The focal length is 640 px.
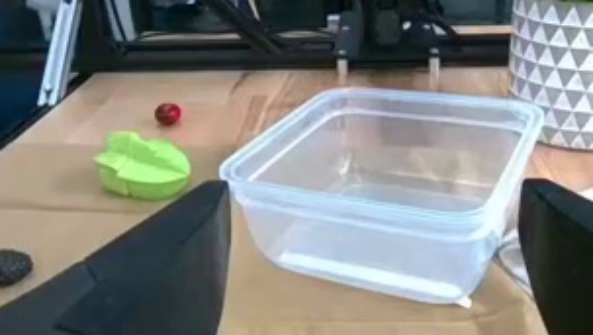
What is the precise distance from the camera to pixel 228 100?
67.7cm

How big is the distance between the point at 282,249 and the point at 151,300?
1.078ft

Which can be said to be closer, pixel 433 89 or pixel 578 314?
pixel 578 314

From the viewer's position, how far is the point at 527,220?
4.02 inches

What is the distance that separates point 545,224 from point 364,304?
287 millimetres

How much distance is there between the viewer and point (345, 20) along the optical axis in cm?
78.5

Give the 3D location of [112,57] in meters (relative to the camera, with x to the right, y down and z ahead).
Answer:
(-0.229, -0.137, 0.790)

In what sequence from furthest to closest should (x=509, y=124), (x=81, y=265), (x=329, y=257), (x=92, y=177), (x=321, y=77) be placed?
(x=321, y=77) > (x=92, y=177) > (x=509, y=124) > (x=329, y=257) > (x=81, y=265)

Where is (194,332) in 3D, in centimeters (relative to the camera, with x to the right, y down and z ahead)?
(-1.3, 2.2, 8.8)

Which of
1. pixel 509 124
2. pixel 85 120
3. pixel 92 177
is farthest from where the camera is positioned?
pixel 85 120

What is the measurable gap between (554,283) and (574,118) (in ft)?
1.541

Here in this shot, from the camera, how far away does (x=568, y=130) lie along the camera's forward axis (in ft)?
1.720

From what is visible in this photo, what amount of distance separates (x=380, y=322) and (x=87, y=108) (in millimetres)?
446

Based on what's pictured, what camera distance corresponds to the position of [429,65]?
743mm

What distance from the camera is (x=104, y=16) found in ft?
2.532

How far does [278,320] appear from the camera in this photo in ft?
1.197

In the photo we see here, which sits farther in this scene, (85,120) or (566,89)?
(85,120)

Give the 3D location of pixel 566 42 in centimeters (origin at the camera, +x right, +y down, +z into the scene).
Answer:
(21.8, -10.1, 49.4)

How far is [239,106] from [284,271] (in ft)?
0.963

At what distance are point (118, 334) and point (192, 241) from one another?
0.073 feet

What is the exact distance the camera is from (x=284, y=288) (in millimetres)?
389

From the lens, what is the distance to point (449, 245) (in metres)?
0.328

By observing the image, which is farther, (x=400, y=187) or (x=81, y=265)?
(x=400, y=187)
